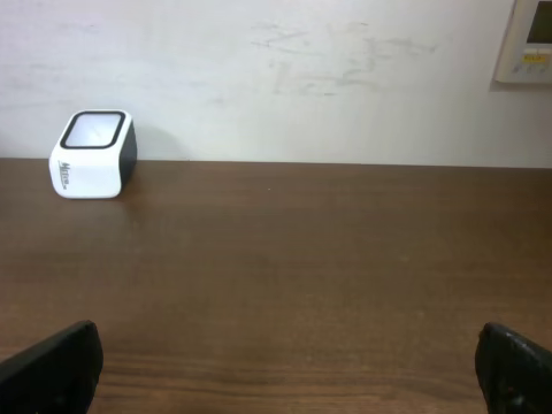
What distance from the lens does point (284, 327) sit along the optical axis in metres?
0.321

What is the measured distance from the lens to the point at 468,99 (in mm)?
582

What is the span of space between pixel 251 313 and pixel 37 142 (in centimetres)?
51.2

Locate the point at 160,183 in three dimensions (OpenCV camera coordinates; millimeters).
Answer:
(-172, -35, 560)

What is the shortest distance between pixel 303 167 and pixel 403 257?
0.260m

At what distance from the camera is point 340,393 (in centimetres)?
26.8

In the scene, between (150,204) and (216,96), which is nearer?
(150,204)

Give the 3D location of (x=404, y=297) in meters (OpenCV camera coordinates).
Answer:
(0.123, 0.087, 0.355)

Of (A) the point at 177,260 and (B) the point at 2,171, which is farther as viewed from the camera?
(B) the point at 2,171

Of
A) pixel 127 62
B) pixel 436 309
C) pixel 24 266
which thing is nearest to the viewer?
pixel 436 309

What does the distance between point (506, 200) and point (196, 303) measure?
45.7 cm

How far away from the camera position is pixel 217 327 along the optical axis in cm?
32.1

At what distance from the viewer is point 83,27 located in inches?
21.06

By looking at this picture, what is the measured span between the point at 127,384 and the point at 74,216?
0.905 feet

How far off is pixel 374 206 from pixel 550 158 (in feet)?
1.208

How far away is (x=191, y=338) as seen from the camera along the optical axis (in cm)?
31.0

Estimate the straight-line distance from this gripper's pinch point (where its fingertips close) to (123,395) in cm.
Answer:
22.6

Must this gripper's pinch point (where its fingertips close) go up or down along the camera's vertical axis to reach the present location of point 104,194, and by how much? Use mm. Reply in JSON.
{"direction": "up", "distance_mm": 51}

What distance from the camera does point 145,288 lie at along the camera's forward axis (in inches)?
14.25

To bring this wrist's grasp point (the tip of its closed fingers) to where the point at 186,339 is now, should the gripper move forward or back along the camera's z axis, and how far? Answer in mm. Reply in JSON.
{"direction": "forward", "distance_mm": 215}

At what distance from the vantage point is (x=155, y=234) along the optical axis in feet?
1.455

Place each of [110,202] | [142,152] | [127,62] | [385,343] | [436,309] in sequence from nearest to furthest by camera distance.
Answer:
[385,343]
[436,309]
[110,202]
[127,62]
[142,152]

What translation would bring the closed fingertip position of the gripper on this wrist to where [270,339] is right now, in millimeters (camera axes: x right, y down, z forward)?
(-6, 76, 215)

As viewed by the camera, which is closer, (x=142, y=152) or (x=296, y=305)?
(x=296, y=305)

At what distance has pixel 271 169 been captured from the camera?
608 mm

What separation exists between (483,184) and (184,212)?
1.488ft

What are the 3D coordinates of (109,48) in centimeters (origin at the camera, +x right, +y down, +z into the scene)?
(-24.4, -23.2, 54.9)
